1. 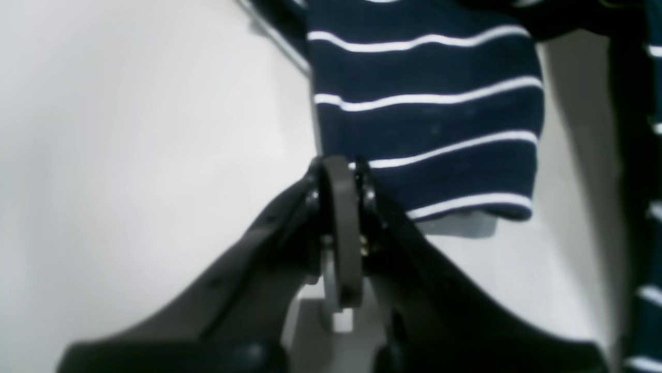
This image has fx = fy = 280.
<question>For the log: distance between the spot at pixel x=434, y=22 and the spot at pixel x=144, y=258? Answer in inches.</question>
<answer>around 7.7 inches</answer>
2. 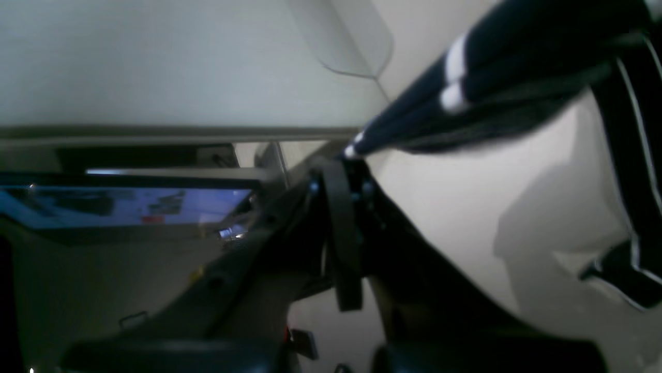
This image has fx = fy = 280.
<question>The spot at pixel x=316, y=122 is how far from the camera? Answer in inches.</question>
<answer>around 13.2 inches</answer>
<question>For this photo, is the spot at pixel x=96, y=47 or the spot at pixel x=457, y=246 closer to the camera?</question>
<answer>the spot at pixel x=96, y=47</answer>
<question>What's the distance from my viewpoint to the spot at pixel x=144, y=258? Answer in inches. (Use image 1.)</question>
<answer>around 5.5 inches</answer>
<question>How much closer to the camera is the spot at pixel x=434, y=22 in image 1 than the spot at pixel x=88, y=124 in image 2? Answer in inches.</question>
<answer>3.1 inches</answer>
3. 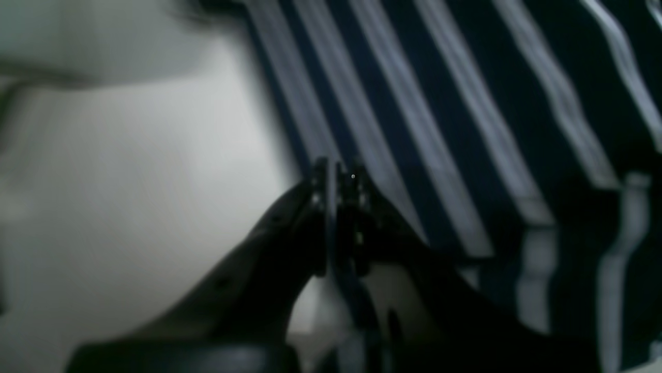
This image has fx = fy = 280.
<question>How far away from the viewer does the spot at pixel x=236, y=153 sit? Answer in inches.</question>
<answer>around 7.1 inches</answer>
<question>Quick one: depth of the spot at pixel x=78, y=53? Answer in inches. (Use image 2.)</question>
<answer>around 9.9 inches</answer>
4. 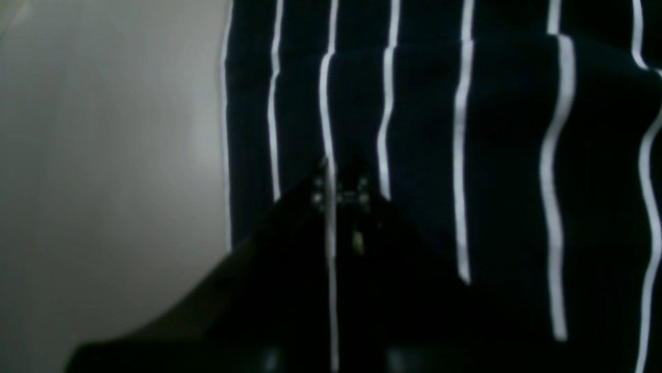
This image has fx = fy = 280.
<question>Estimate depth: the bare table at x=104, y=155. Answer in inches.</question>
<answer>around 6.4 inches</answer>
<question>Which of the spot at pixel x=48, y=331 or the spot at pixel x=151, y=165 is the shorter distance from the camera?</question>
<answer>the spot at pixel x=151, y=165</answer>
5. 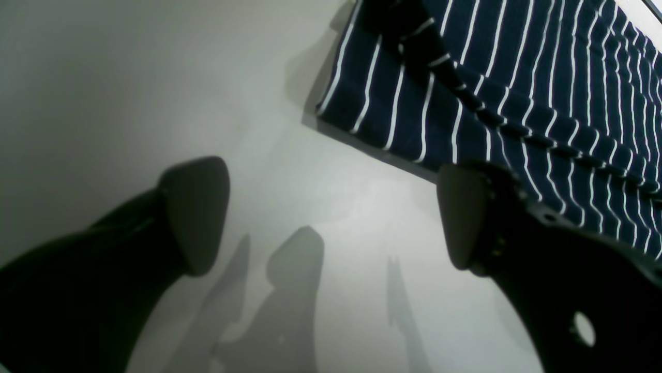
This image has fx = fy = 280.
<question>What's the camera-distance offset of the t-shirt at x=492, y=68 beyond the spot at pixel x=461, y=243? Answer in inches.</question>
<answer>around 6.9 inches</answer>
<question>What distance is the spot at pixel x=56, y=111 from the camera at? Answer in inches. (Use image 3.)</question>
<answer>around 9.5 inches</answer>
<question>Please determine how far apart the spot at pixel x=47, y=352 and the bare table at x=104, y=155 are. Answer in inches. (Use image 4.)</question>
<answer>around 5.8 inches</answer>
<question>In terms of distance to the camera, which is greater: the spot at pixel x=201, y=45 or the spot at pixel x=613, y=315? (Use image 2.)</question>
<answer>the spot at pixel x=201, y=45</answer>
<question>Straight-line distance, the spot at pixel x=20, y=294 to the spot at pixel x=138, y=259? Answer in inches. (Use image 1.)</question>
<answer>around 2.4 inches</answer>
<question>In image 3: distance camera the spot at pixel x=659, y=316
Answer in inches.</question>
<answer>around 4.8 inches</answer>
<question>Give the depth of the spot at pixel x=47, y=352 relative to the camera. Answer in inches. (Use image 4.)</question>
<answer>around 7.4 inches</answer>
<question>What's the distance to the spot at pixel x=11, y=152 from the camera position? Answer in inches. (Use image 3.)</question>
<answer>around 10.6 inches</answer>
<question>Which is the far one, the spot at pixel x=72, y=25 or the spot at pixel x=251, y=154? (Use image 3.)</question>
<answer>the spot at pixel x=72, y=25</answer>
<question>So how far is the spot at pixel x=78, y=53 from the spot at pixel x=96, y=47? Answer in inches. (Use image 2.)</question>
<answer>around 0.6 inches</answer>
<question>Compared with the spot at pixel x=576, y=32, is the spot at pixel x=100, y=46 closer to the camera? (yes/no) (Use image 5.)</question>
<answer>yes</answer>
